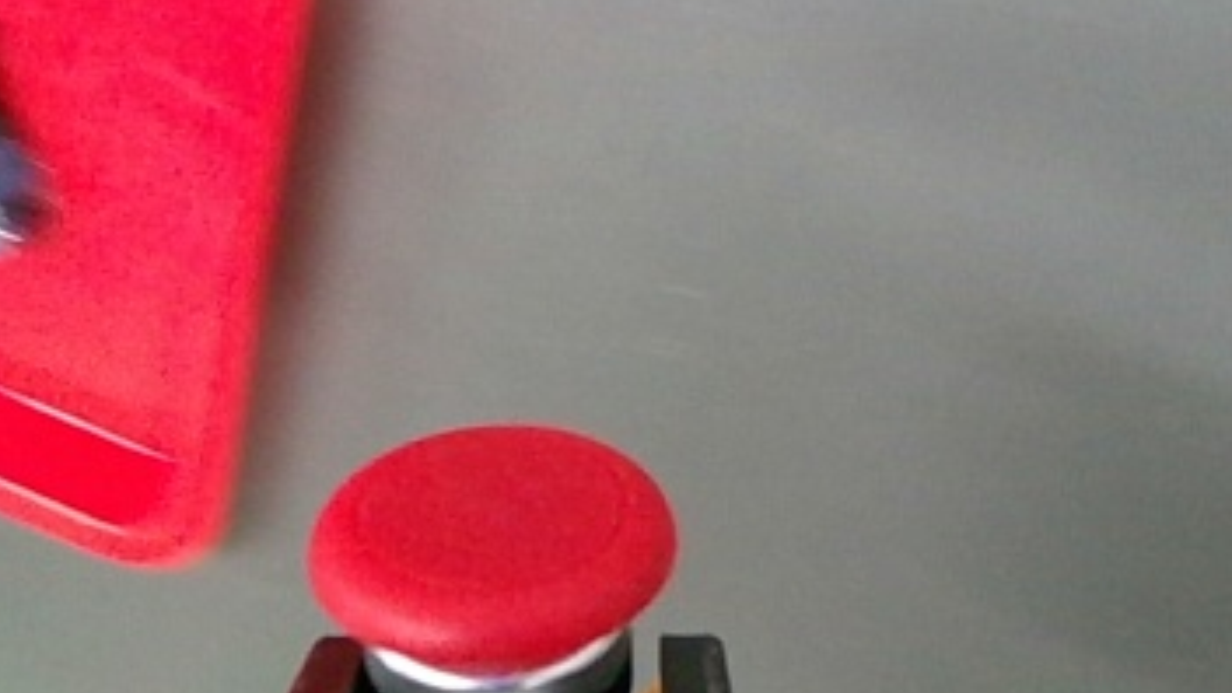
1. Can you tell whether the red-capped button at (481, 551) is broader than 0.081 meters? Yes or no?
No
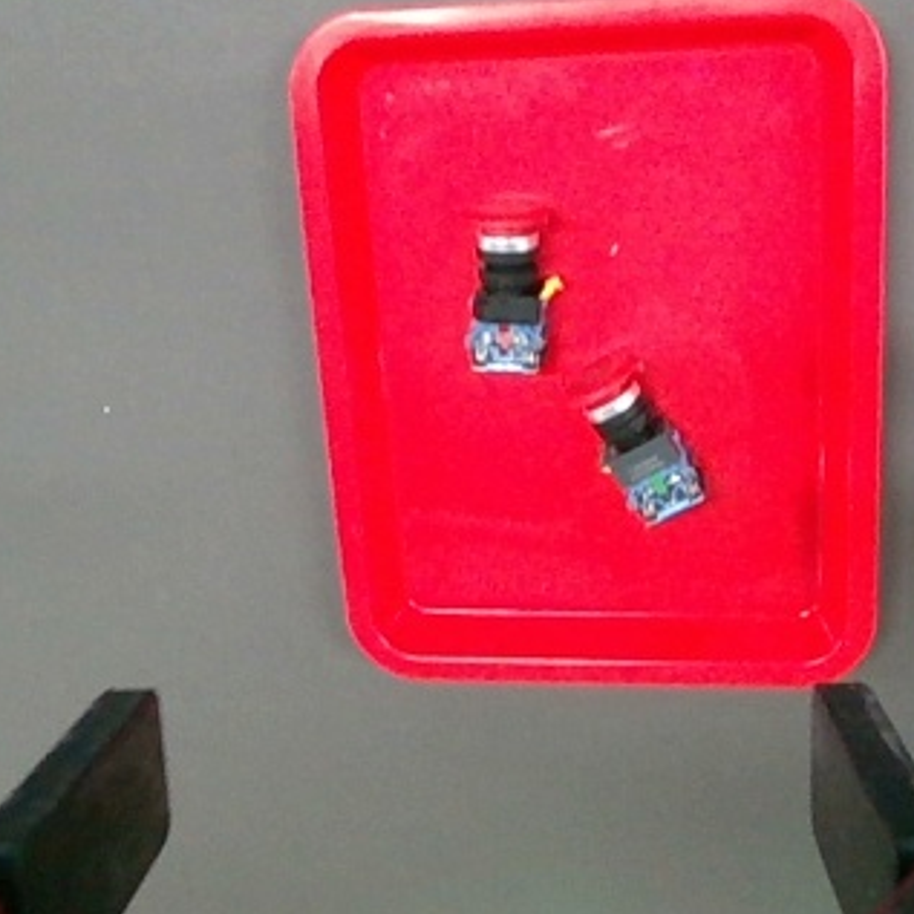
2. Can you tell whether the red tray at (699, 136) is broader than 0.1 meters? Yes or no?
Yes
